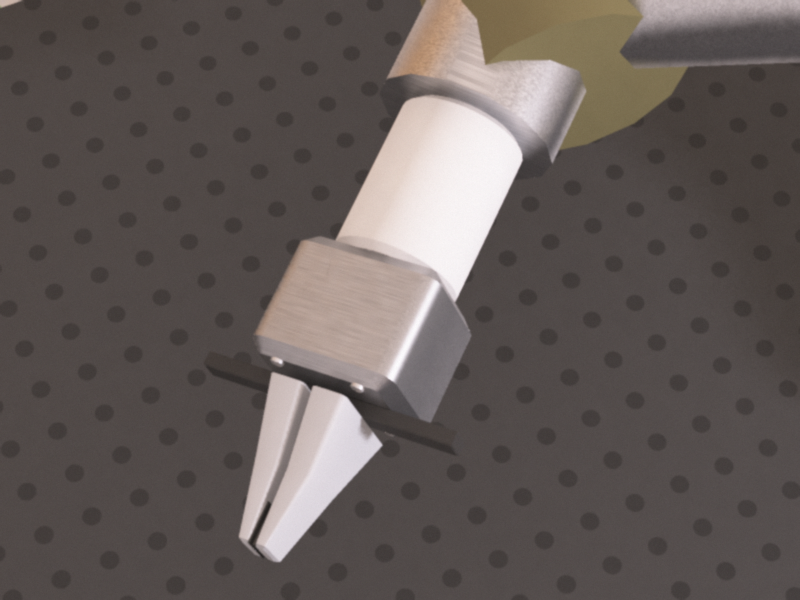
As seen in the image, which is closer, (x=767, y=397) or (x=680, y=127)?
(x=767, y=397)

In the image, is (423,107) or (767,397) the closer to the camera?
(423,107)

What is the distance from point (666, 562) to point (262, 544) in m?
0.216

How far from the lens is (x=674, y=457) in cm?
95.0

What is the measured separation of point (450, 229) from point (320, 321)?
0.197 ft

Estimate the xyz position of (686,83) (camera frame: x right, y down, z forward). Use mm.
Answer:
(134, -101, 1037)

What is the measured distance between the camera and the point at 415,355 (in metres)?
0.794

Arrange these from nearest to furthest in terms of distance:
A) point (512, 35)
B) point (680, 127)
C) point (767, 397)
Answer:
point (512, 35) < point (767, 397) < point (680, 127)

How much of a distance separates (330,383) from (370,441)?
29 mm

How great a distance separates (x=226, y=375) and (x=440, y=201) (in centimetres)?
10.4

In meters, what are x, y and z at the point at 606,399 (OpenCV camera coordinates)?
(0.090, 0.043, 0.962)

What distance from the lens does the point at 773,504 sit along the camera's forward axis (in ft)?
3.087

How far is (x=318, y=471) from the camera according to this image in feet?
2.596

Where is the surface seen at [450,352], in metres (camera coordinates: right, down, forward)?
(0.019, 0.019, 0.820)

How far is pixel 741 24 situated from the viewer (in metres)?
0.805

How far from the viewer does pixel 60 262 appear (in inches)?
38.88

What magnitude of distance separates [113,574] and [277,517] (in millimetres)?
158

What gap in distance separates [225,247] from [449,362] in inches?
7.94

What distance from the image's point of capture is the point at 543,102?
2.721 feet

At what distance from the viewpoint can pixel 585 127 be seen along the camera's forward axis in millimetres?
882

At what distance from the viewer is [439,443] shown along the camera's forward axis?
789 millimetres

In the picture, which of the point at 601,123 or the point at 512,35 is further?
the point at 601,123

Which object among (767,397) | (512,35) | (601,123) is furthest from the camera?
(767,397)
